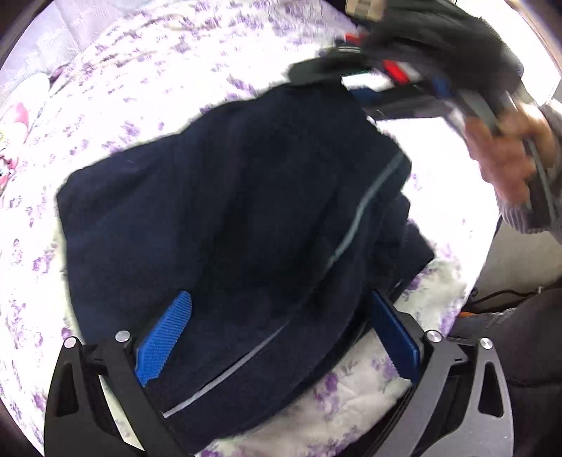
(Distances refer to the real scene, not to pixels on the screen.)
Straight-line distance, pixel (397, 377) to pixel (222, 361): 12.1 centimetres.
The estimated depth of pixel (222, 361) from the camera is 9.3 centimetres.
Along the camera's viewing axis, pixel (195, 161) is 11.7 centimetres out.
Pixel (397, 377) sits 11.0 centimetres from the camera.
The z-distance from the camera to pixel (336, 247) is 10.7 centimetres.
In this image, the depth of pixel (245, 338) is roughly 9.9 centimetres.
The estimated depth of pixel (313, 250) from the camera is 10.9 centimetres.
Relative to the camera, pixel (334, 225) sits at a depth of 10.9 centimetres.
